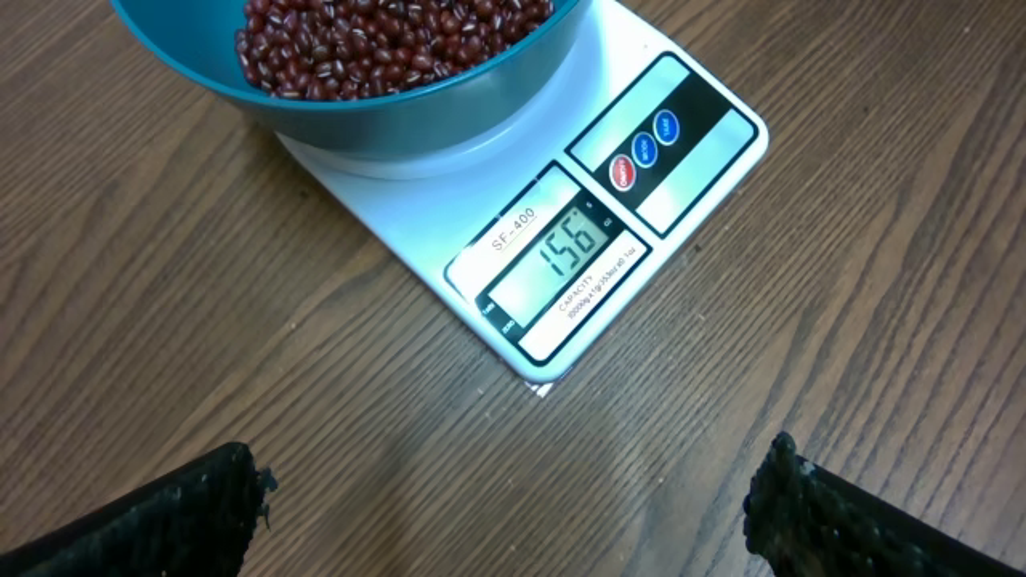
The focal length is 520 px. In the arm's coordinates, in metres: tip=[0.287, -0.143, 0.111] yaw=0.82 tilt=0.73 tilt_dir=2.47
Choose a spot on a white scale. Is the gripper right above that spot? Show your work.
White scale: at (536, 218)
Going straight down, the gripper lands at: (531, 452)
Gap right in the picture ~ 0.004 m
Gap up in the picture ~ 0.093 m
Picture right, in the arm's axes = (cos(yaw), sin(yaw)) = (cos(0.82), sin(0.82)) = (0.682, 0.731)
Picture up, in the arm's axes = (-sin(yaw), cos(yaw)) = (-0.731, 0.682)
Move = gap right * picture right + gap up * picture up = 0.004 * (0.682, 0.731) + 0.093 * (-0.731, 0.682) = (-0.065, 0.066) m
Goal = tip + move = (0.287, -0.143) + (-0.065, 0.066) = (0.222, -0.077) m
Distance to move = sqrt((-0.065)**2 + 0.066**2) = 0.093 m
Lined up (within 0.02 m)? 0.093 >= 0.02, so no
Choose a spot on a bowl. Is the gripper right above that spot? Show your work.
Bowl: at (411, 122)
Going straight down, the gripper lands at: (531, 452)
Gap right in the picture ~ -0.032 m
Gap up in the picture ~ 0.096 m
Picture right, in the arm's axes = (cos(yaw), sin(yaw)) = (cos(0.82), sin(0.82)) = (0.682, 0.731)
Picture up, in the arm's axes = (-sin(yaw), cos(yaw)) = (-0.731, 0.682)
Move = gap right * picture right + gap up * picture up = -0.032 * (0.682, 0.731) + 0.096 * (-0.731, 0.682) = (-0.092, 0.042) m
Goal = tip + move = (0.287, -0.143) + (-0.092, 0.042) = (0.195, -0.101) m
Distance to move = sqrt((-0.092)**2 + 0.042**2) = 0.101 m
Lined up (within 0.02 m)? 0.101 >= 0.02, so no
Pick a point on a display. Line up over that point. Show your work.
Display: at (571, 241)
Going straight down, the gripper lands at: (531, 452)
Gap right in the picture ~ 0.018 m
Gap up in the picture ~ 0.084 m
Picture right, in the arm's axes = (cos(yaw), sin(yaw)) = (cos(0.82), sin(0.82)) = (0.682, 0.731)
Picture up, in the arm's axes = (-sin(yaw), cos(yaw)) = (-0.731, 0.682)
Move = gap right * picture right + gap up * picture up = 0.018 * (0.682, 0.731) + 0.084 * (-0.731, 0.682) = (-0.049, 0.070) m
Goal = tip + move = (0.287, -0.143) + (-0.049, 0.070) = (0.238, -0.073) m
Distance to move = sqrt((-0.049)**2 + 0.070**2) = 0.085 m
Lined up before moving (within 0.02 m)? 0.085 >= 0.02, so no
